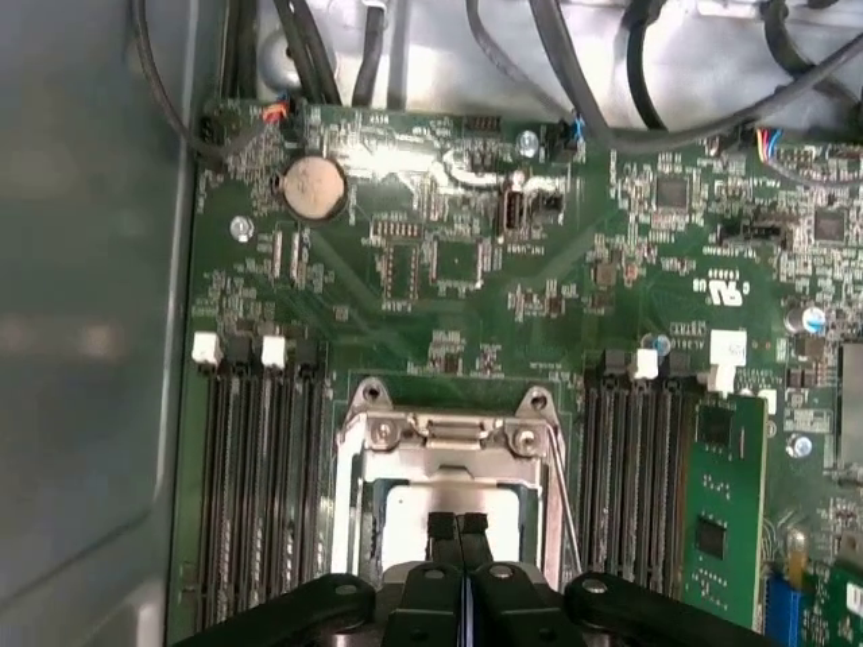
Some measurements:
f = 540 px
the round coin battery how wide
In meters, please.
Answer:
0.022 m
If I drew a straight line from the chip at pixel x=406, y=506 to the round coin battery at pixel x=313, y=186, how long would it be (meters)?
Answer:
0.106 m
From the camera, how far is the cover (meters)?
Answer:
0.173 m
